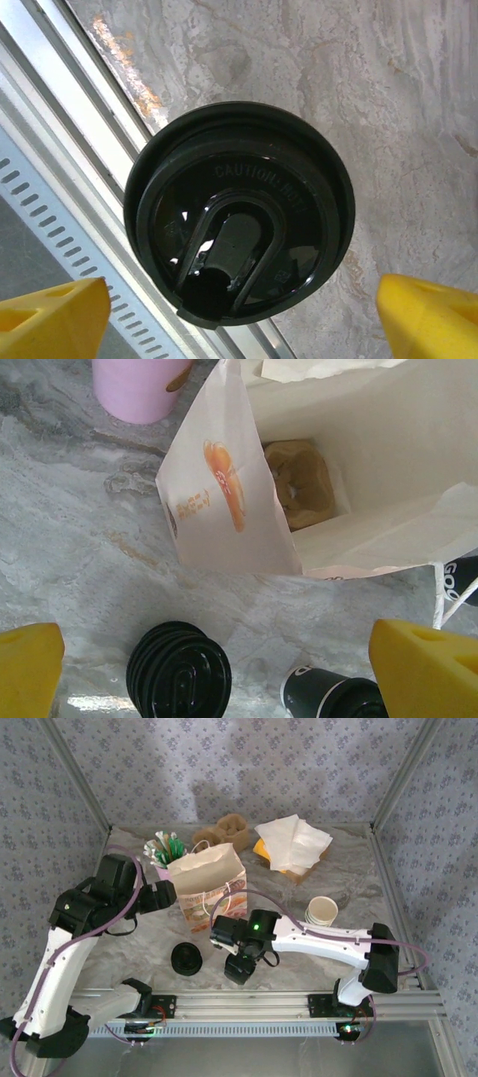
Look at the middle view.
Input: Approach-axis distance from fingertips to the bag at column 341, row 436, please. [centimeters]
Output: 29.8 cm.
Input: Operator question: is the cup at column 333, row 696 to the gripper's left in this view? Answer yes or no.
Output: No.
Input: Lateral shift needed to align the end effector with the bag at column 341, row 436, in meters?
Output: 0.140 m right.
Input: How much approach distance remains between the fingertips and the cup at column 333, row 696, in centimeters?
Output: 14.1 cm.
